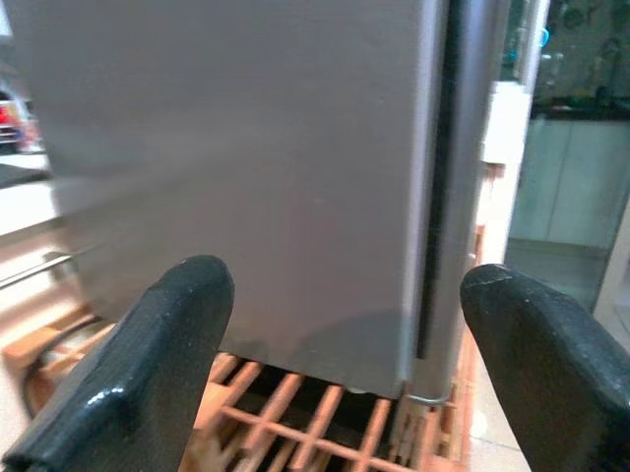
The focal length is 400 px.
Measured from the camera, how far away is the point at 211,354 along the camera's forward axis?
8.9 cm

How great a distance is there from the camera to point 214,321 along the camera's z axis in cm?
8.9

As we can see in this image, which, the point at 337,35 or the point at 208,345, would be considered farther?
the point at 337,35

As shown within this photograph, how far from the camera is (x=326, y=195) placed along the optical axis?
0.945 ft

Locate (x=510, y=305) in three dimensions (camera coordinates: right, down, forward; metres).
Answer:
(0.039, 0.014, 0.080)

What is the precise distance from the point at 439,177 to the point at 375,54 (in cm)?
8.6

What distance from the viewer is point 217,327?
0.091m

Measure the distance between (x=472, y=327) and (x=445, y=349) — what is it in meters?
0.241

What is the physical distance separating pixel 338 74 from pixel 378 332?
0.647 ft

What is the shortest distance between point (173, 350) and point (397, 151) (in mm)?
216

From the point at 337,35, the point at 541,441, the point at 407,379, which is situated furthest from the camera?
the point at 407,379

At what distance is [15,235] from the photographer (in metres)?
0.439

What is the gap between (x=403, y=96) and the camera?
0.241 m

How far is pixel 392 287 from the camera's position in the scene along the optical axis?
30.0 centimetres

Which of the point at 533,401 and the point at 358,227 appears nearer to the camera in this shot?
the point at 533,401

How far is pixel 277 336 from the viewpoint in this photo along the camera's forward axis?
1.227 feet

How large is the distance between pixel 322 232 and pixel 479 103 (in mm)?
137

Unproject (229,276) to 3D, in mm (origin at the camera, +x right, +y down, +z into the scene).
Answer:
(-22, 10, 101)

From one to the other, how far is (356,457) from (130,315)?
0.307 metres

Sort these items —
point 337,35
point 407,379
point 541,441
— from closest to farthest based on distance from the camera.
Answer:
1. point 541,441
2. point 337,35
3. point 407,379

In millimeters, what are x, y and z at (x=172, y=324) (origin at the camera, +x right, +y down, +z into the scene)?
(-24, 15, 67)

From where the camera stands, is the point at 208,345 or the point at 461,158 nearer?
the point at 208,345

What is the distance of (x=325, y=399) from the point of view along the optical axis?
1.205ft
